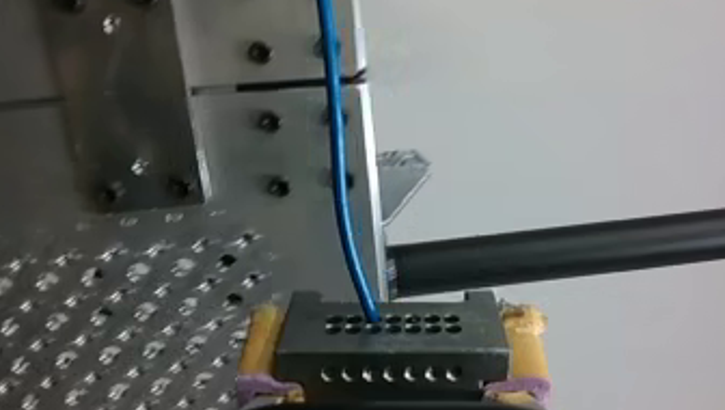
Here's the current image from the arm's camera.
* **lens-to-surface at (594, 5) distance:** 327 millimeters
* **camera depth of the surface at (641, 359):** 380 millimeters
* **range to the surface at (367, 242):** 313 millimeters
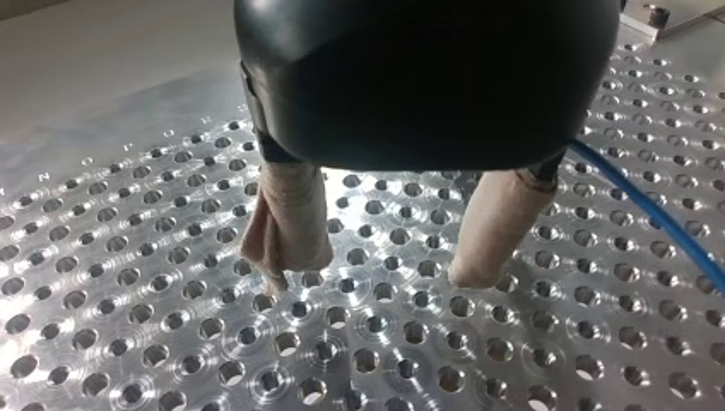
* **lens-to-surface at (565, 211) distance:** 216 millimeters
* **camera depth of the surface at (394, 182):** 234 millimeters
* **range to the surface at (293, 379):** 170 millimeters
